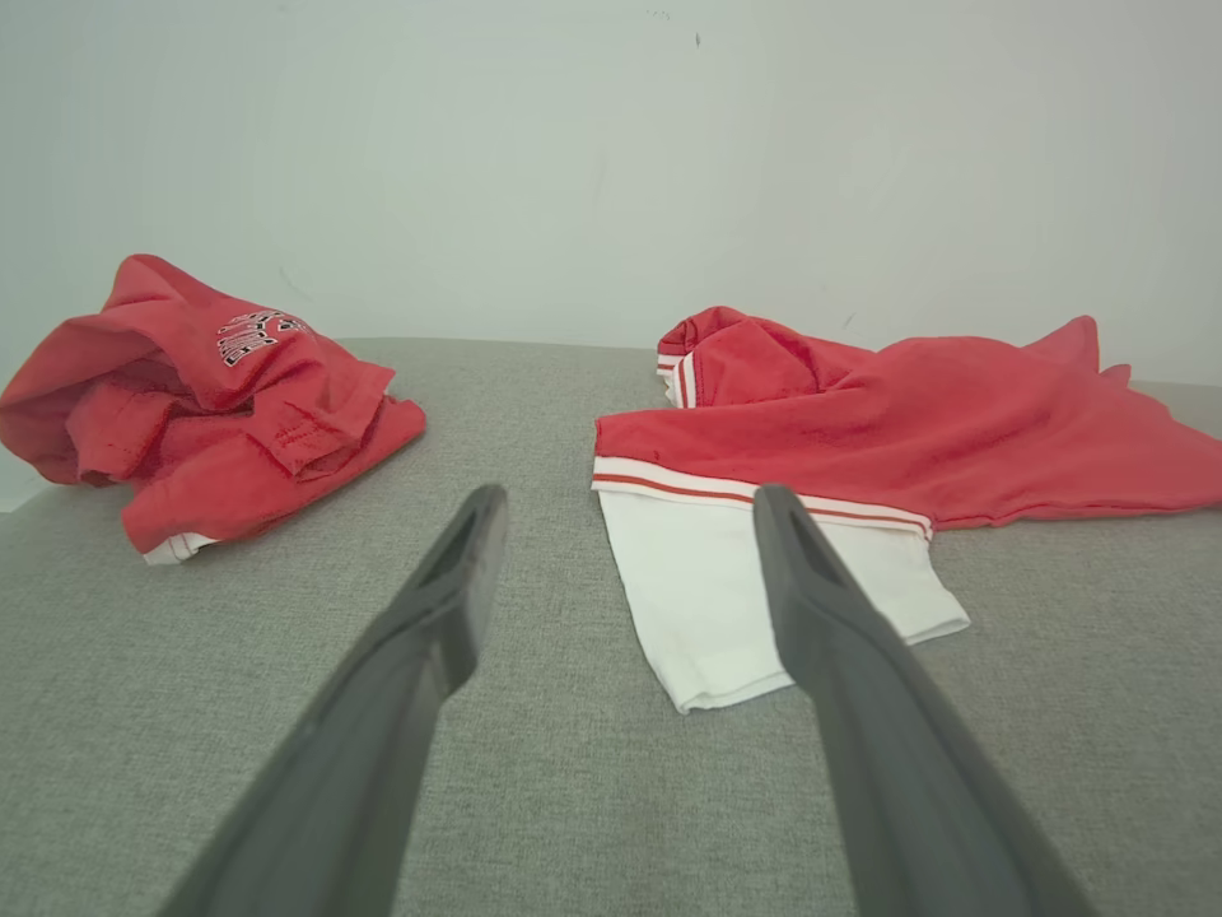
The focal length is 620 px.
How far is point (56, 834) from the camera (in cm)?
19.3
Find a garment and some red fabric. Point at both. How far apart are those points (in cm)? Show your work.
Garment: pixel (936, 434), depth: about 34.4 cm
Red fabric: pixel (183, 396), depth: about 30.3 cm
Difference across the image: about 39.5 cm
Depth difference = 34.4 - 30.3 = 4.1 cm
Straight-line distance = sqrt(difference across the image^2 + depth difference^2) = sqrt(39.5^2 + 4.1^2) = 39.7 cm
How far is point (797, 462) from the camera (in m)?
0.326
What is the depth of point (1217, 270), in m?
0.628
